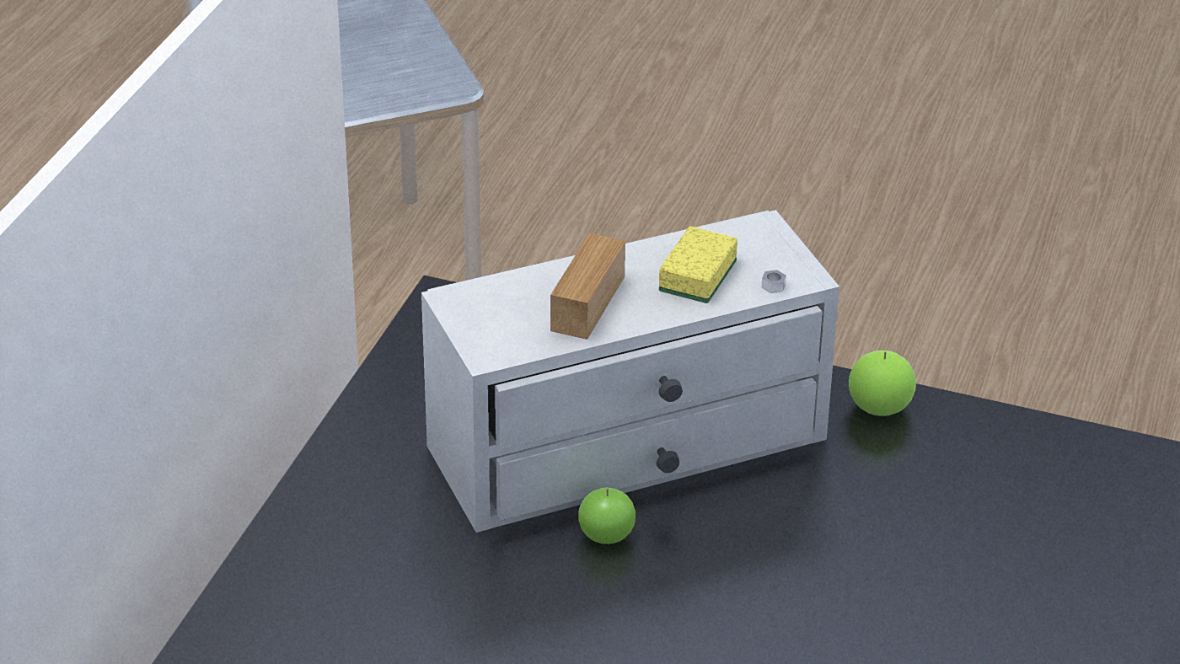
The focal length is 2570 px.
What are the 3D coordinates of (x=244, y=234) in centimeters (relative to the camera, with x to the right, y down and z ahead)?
(-41.4, -11.6, 306.7)

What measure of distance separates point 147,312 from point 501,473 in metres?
0.44

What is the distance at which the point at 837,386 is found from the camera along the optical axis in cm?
320.4

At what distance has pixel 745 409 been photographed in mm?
3019

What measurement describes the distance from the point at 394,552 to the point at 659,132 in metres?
2.28

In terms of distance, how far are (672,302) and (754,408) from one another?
17.4cm

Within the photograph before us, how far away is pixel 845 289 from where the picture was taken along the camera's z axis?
4.68m

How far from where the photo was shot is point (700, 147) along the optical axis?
16.603ft

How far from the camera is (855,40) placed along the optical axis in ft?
17.70

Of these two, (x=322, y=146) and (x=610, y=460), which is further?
(x=322, y=146)

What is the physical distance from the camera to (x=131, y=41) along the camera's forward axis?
211.07 inches

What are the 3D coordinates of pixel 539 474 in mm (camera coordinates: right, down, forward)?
(-58, 164, 2949)

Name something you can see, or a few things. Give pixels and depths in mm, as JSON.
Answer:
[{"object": "sponge", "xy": [698, 265], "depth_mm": 2956}]

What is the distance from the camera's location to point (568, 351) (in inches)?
113.29

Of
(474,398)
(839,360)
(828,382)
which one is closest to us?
(474,398)

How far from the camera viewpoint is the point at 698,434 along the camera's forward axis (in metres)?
3.01

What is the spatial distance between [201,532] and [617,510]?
0.55 metres

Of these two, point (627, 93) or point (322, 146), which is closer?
point (322, 146)
